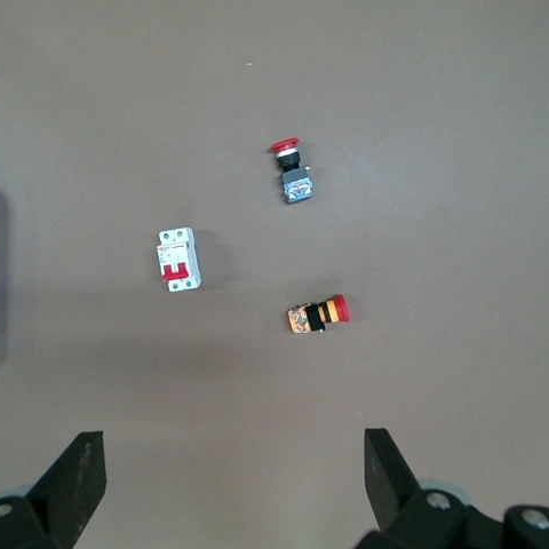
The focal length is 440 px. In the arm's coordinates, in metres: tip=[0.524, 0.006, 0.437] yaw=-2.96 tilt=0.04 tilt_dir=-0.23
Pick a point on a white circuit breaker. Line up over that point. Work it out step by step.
White circuit breaker: at (177, 256)
Spot straight below the gripper: (265, 288)
Gap right in the picture ≈ -0.104 m
Gap up in the picture ≈ 0.048 m
Picture right, in the arm's axes = (cos(yaw), sin(yaw)) = (cos(-2.96), sin(-2.96)) = (-0.984, -0.181)
Picture up, in the arm's axes = (-sin(yaw), cos(yaw)) = (0.181, -0.984)
Move = gap right × picture right + gap up × picture up = -0.104 × (-0.984, -0.181) + 0.048 × (0.181, -0.984) = (0.111, -0.028) m
Target = tip + move = (0.524, 0.006) + (0.111, -0.028) = (0.635, -0.022) m
Length of the move = √(0.111² + (-0.028)²) = 0.114 m
Lined up before the move (within 0.02 m)? 0.114 ≥ 0.02, so no
